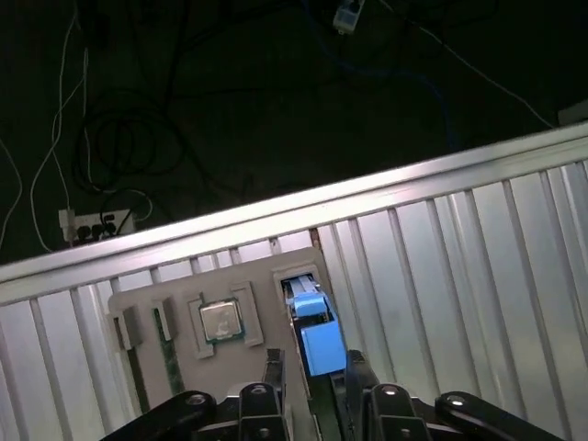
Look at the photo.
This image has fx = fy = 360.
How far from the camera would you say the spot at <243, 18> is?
Roughly 116.7 cm from the viewpoint.

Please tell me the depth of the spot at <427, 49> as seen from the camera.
Around 119.2 cm.

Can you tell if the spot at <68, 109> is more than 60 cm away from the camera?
Yep.

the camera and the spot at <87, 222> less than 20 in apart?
Nope.

